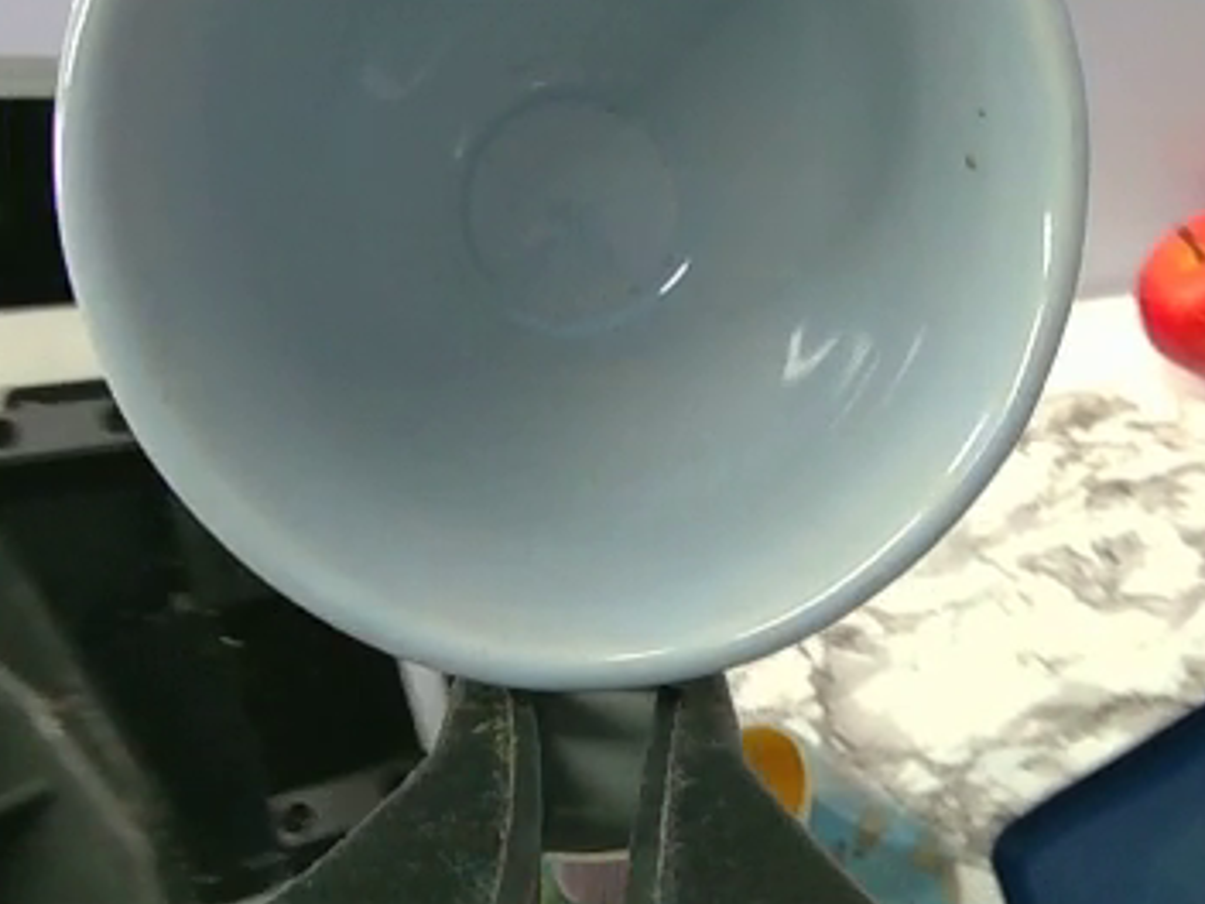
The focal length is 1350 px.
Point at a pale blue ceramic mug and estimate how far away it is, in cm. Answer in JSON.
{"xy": [573, 118], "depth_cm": 14.9}
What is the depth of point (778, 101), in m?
0.14
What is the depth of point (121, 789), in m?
0.16
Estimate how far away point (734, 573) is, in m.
0.12
